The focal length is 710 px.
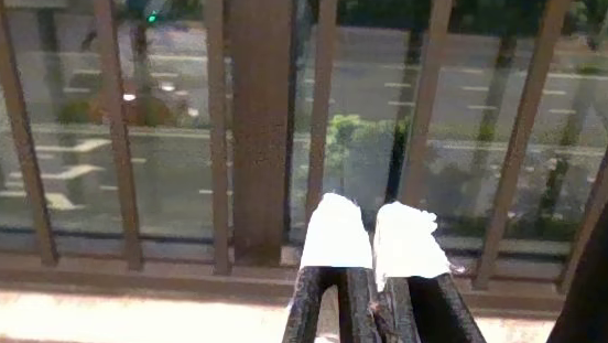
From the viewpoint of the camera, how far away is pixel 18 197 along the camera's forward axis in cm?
103.0

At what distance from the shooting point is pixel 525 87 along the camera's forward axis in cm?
88.2

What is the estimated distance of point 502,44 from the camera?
860 mm

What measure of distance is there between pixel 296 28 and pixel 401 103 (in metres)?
0.16

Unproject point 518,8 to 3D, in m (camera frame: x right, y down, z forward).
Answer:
(0.241, -0.182, 0.831)

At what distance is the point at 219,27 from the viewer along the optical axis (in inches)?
33.54

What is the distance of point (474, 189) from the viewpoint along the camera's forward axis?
982mm

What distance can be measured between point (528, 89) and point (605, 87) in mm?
97

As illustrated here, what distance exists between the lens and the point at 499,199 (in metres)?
0.96

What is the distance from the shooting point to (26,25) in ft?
2.86

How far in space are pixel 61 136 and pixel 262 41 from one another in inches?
12.19

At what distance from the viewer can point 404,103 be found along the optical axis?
35.59 inches

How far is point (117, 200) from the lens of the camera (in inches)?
40.57

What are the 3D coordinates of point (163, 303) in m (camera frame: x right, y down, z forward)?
(-0.210, 0.199, 1.066)

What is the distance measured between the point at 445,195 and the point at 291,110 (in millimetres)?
245

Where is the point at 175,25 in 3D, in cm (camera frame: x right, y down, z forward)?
(-15.1, -16.9, 87.2)

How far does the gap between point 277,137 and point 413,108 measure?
178mm
